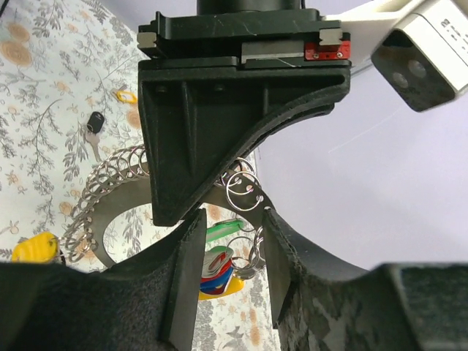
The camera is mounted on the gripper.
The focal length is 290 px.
Where would the small black key seen at (96, 121) land, top or bottom, once the image is given a quarter-turn counterclockwise?
Answer:
bottom
If they were exactly equal in size, which would fill less of the frame: the yellow tag seen at (39, 248) or the small black key seen at (96, 121)?
Answer:
the small black key
If a sonar at the camera pinged, whose echo would come back last, the small black key seen at (96, 121) or the yellow tag seen at (39, 248)?
Answer:
the small black key
